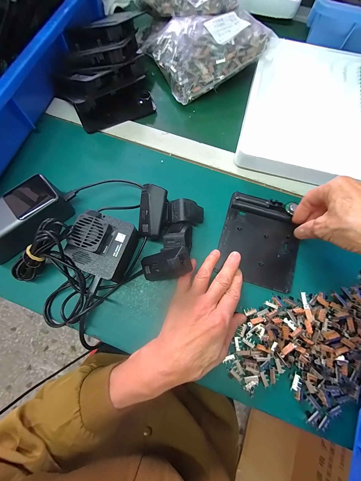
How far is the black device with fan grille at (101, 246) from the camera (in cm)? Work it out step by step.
Endpoints: (71, 234), (132, 257)
Actual span ≈ 8.6 cm
Apparent span = √((132 − 71)² + (257 − 234)²) = 65 px
Focal length ≈ 200 px
Depth = focal length × actual span ÷ apparent span = 200 × 8.6 ÷ 65 = 26.5 cm
